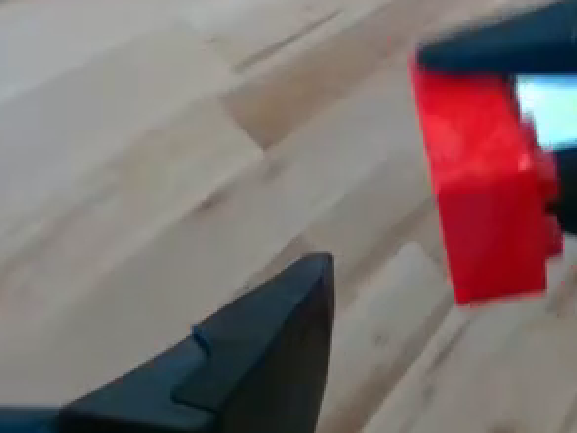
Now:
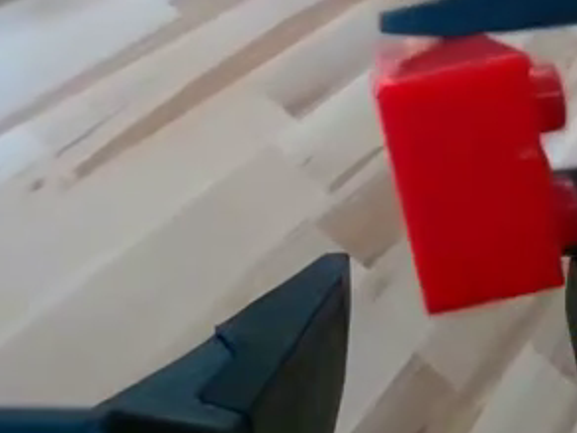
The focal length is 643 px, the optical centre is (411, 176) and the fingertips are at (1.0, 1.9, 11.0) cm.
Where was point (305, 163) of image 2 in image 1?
[214, 39]
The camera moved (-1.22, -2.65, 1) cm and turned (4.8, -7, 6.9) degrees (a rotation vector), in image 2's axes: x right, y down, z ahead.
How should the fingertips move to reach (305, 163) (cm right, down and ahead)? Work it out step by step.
In image 1: (214, 39)
Lens distortion: small
With the camera's turn undone = (214, 39) rotated by (-4.8, 7, -6.9) degrees = (288, 117)
Disparity in y = 117 - 163 = -46 px
Pixels from centre = 117 - 176 = -59 px
Depth = (focal length × move down - pixels from centre × move ahead) / disparity = (643 × (-2.65) - (-59) × 1) / (-46) = (-1703.95 - (-59)) / (-46) = -1644.95 / (-46) = 35.8 cm
Right of the camera = (x - centre x) × depth / focal length = (305 - 411) × 35.8 / 643 = -5.9 cm
Down from the camera = (y - centre y) × depth / focal length = (163 - 176) × 35.8 / 643 = -0.7 cm
From the fingertips = (right, down, depth) - fingertips = (-5.9, -0.7, 35.8) - (1.0, 1.9, 11.0) = (-6.9, -2.6, 24.8) cm
Between the fingers? no
